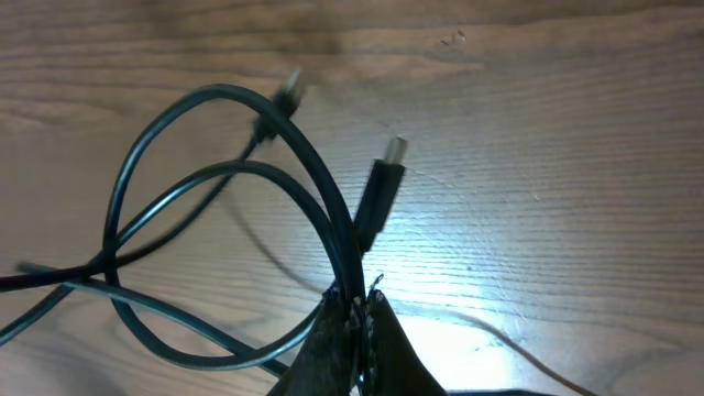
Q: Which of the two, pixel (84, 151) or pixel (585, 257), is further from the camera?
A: Pixel (84, 151)
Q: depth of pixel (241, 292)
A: Approximately 31.0 cm
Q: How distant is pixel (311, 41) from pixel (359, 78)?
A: Approximately 4.0 cm
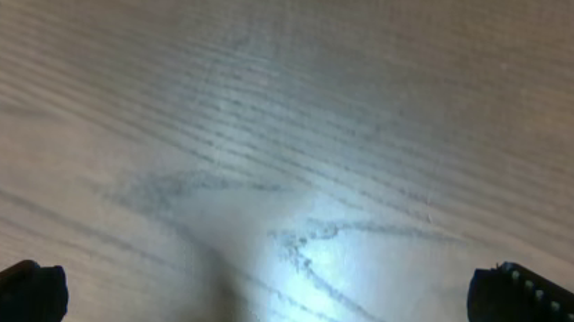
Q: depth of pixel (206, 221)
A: Approximately 27.5 cm
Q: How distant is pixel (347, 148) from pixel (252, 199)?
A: Approximately 6.4 cm
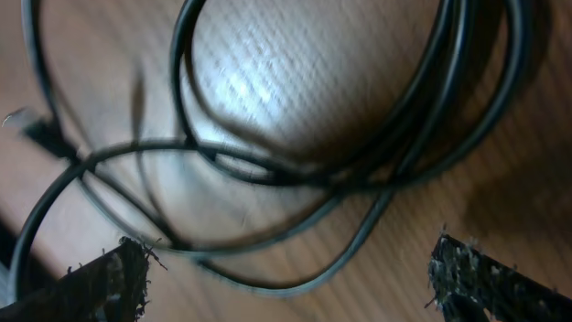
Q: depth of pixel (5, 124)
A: Approximately 17.4 cm
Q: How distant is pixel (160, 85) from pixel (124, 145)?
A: Approximately 4.3 cm
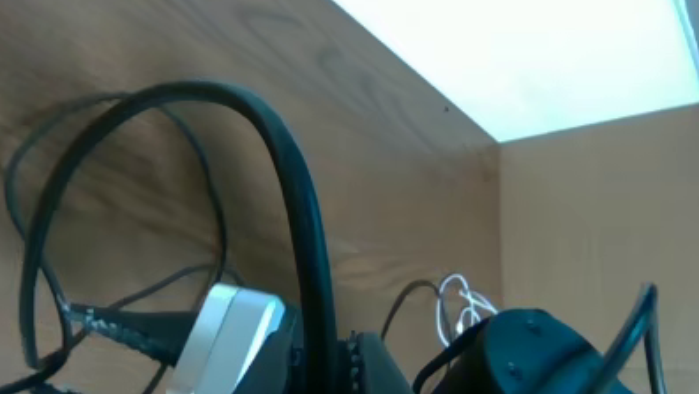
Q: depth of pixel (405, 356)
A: Approximately 76.2 cm
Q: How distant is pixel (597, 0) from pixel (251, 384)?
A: Approximately 76.5 cm
